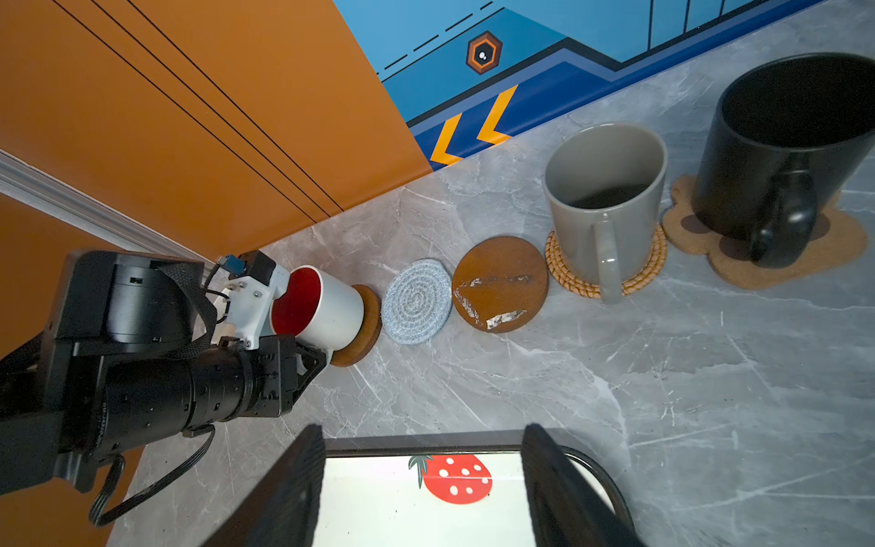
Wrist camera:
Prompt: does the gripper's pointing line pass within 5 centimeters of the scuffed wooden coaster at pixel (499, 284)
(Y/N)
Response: N

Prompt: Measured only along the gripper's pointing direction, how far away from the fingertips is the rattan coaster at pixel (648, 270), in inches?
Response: About 7.3 inches along the axis.

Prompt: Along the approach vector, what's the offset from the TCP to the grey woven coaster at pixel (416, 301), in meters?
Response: Roughly 0.268 meters.

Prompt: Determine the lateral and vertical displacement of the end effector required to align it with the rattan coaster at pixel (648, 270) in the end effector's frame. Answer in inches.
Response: To line the gripper up with the rattan coaster at pixel (648, 270) in its own frame, it should move 8.2 inches to the right and 1.7 inches down.

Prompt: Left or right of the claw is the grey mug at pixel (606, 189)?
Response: Easy: right.

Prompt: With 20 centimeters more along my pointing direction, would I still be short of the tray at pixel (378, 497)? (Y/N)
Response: N

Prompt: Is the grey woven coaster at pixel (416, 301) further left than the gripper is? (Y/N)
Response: Y

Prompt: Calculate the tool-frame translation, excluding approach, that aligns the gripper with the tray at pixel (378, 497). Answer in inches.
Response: Aligning the claw with the tray at pixel (378, 497) in gripper coordinates takes 1.8 inches to the left and 9.6 inches down.

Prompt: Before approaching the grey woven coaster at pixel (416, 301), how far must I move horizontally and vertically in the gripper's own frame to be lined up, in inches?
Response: Move 0.4 inches to the left and 5.0 inches down.

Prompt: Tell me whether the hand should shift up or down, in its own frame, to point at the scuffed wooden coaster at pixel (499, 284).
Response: The gripper should go down.

